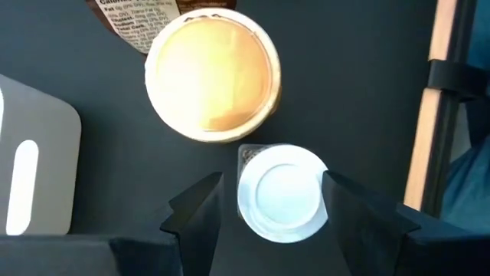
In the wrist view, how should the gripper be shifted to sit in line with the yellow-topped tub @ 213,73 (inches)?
left: 1.0 / up: 1.8
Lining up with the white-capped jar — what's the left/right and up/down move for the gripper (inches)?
right: 0.2 / down: 0.2
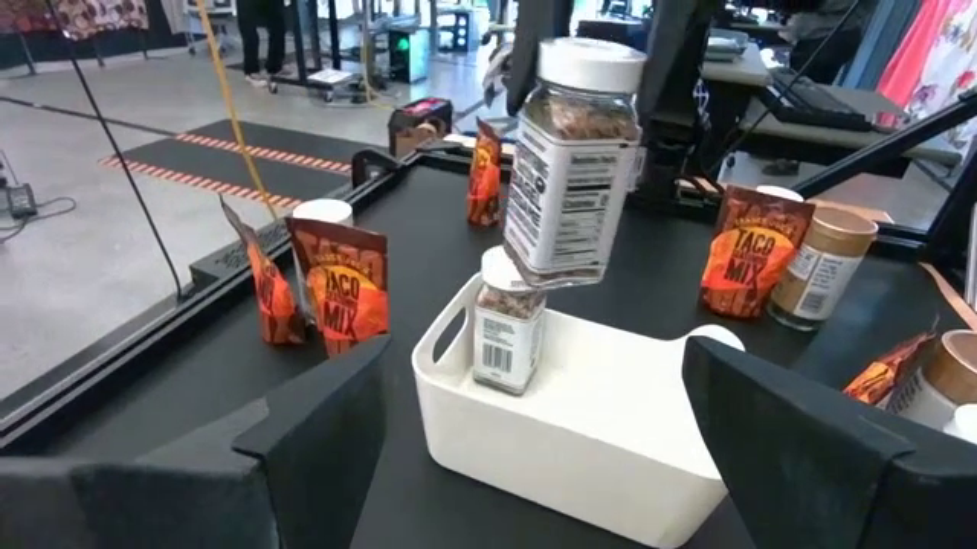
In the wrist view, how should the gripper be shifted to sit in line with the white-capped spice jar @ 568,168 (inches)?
right: 0.9 / up: 1.1
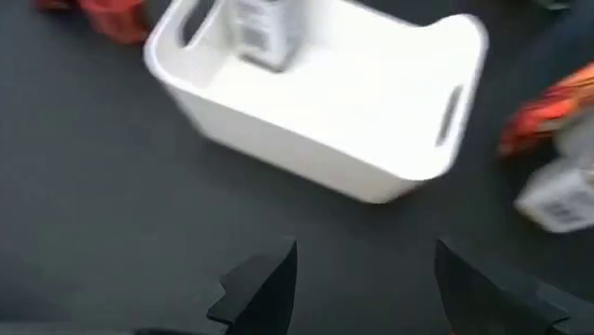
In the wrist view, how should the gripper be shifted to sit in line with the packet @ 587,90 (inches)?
right: 6.5 / up: 1.7
